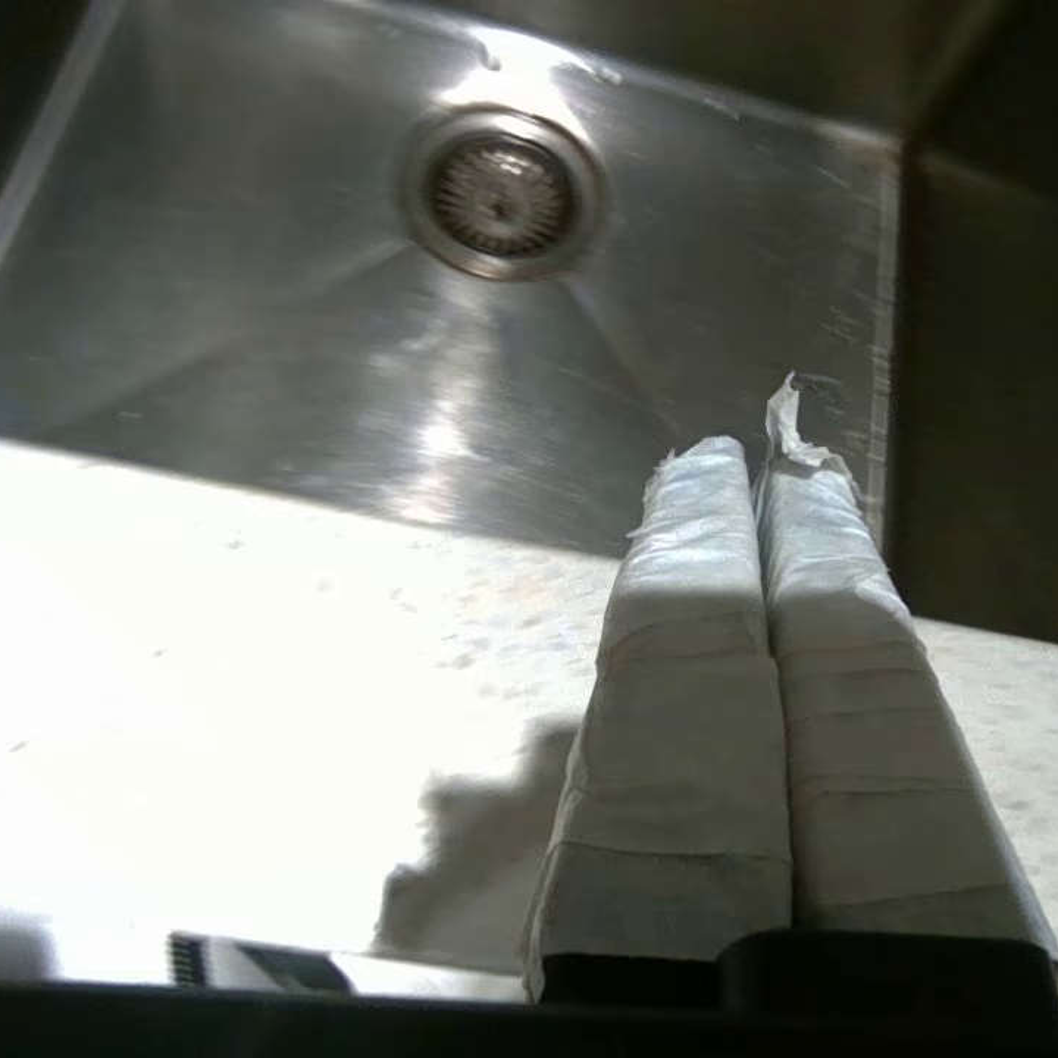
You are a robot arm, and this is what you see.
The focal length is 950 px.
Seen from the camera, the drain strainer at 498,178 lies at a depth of 55.6 cm.
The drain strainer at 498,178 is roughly 11.0 cm across.
